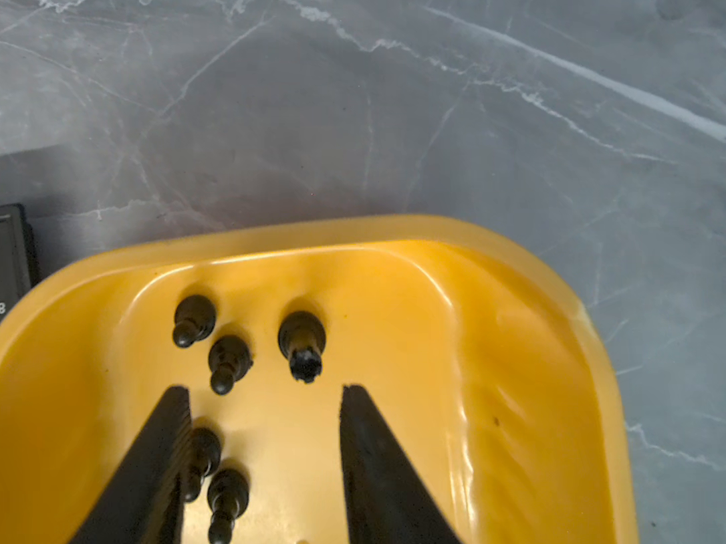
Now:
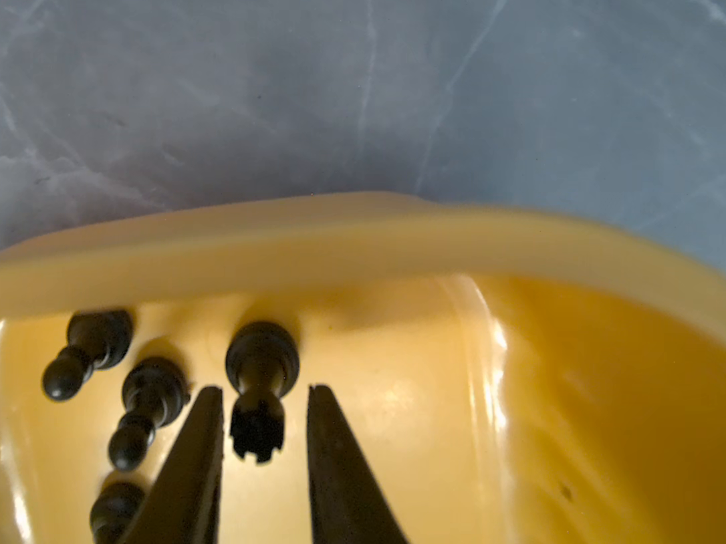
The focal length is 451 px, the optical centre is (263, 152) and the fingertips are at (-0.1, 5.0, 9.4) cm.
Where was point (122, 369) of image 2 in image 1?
[206, 343]
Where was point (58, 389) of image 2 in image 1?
[184, 339]
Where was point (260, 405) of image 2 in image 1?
[307, 348]
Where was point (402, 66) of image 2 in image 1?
[389, 150]
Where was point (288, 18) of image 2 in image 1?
[320, 120]
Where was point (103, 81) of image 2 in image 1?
[205, 155]
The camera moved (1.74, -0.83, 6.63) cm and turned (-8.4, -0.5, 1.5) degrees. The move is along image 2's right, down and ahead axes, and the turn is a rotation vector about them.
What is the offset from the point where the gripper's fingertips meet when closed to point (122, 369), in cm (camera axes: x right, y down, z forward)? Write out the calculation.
Match in image 1: (206, 343)
Lens distortion: small
Corrected for the turn = (206, 343) rotated by (8.4, 0.5, -1.5) degrees = (217, 270)
Shift in y = 270 - 369 = -99 px
Pixels from centre = 270 - 152 = 118 px
Depth = (focal length · move down - pixels from centre · move ahead) / shift = (451 · (-0.83) - 118 · 6.63) / (-99) = (-374.33 - 782.34) / (-99) = -1156.67 / (-99) = 11.7 cm
Right of the camera ≈ -3.7 cm
Down from the camera ≈ 5.3 cm
Offset = (right, down, depth) - fingertips = (-3.7, 5.3, 11.7) - (-0.1, 5.0, 9.4) = (-3.6, 0.3, 2.3) cm
If I closed now, would that point be between the fingertips? no
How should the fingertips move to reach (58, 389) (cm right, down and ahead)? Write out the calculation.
Match in image 1: (184, 339)
Lens distortion: small
Corrected for the turn = (184, 339) rotated by (8.4, 0.5, -1.5) degrees = (196, 267)
Shift in x = 196 - 58 = 138 px
Pixels from centre = 196 - 263 = -67 px
Depth = (focal length · move right - pixels from centre · move ahead) / shift = (451 · 1.74 - (-67) · 6.63) / 138 = (784.74 - (-444.21)) / 138 = 1228.95 / 138 = 8.9 cm
Right of the camera ≈ -4.0 cm
Down from the camera ≈ 4.4 cm
Offset = (right, down, depth) - fingertips = (-4.0, 4.4, 8.9) - (-0.1, 5.0, 9.4) = (-3.9, -0.6, -0.5) cm
If I closed now, would that point be between the fingertips? maybe
